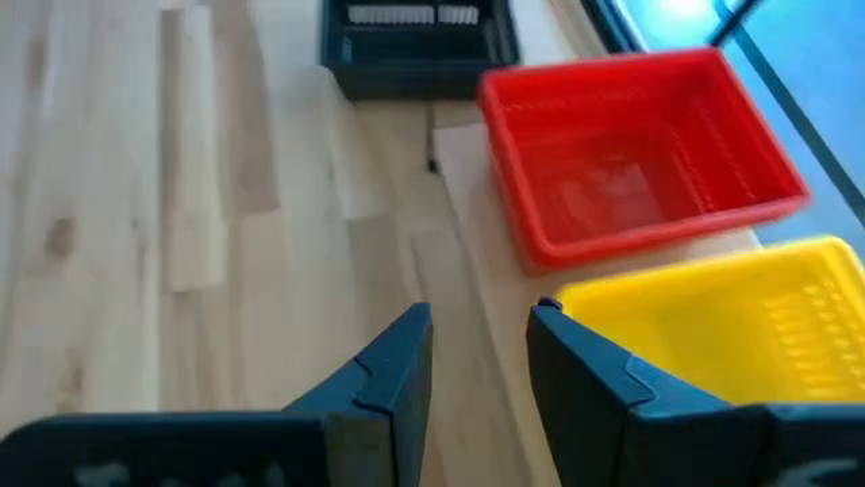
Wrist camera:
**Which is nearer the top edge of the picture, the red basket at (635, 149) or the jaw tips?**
The red basket at (635, 149) is nearer the top of the picture than the jaw tips.

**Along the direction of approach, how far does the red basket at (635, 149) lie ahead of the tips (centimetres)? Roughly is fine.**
23 cm along the approach axis.

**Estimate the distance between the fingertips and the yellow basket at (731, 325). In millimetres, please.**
About 233 mm from the yellow basket at (731, 325).

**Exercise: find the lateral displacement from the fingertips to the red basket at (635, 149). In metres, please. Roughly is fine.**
Roughly 0.13 m right.

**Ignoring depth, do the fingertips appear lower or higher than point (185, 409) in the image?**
In the image, the fingertips appear higher than point (185, 409).

